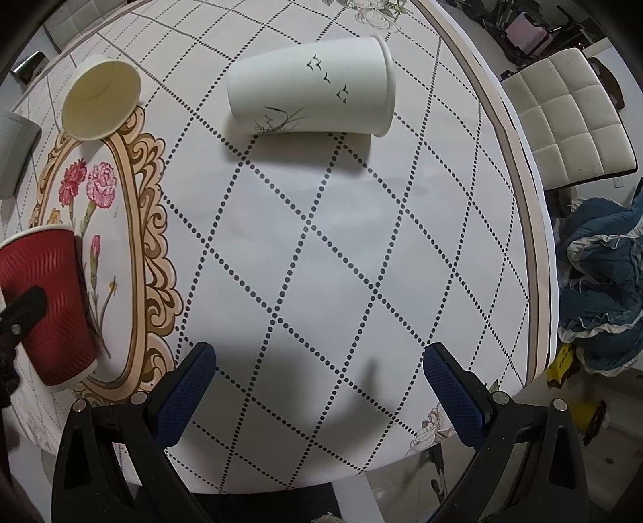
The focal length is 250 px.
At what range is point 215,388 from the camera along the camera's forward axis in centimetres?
15.1

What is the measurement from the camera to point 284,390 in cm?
15.7

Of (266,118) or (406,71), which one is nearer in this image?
(266,118)

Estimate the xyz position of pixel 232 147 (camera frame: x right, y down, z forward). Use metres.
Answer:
(-0.060, -0.086, 0.147)

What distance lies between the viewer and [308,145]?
0.153m

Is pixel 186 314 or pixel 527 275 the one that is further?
pixel 527 275

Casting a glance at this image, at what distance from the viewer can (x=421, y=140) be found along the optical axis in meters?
0.163

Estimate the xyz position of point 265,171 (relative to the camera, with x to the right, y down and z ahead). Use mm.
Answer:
(-36, -67, 150)

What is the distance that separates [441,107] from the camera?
0.165m

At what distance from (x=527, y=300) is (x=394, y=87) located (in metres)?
0.226

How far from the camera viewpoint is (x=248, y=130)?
127 mm

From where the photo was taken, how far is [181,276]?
146 millimetres

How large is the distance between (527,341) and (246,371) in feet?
0.886

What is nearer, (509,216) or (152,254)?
(152,254)

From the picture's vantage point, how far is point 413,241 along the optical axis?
0.164m

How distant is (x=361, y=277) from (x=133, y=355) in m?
0.181

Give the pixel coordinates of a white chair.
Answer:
[570, 120]

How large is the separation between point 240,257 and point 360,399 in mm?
131
